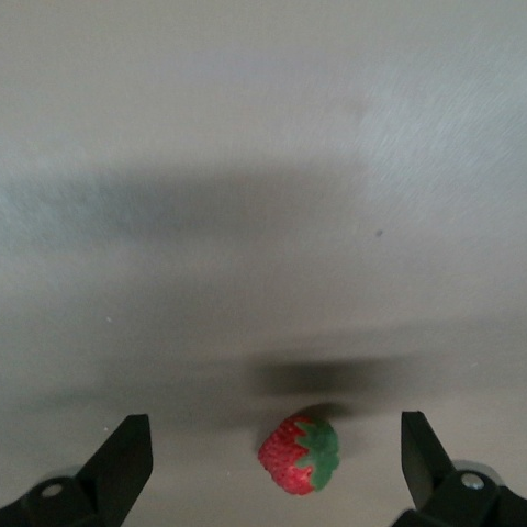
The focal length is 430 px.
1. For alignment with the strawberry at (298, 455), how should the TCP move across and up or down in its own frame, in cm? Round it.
right 1; down 2
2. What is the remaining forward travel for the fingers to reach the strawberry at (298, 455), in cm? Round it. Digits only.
1
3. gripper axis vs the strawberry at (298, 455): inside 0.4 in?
nope
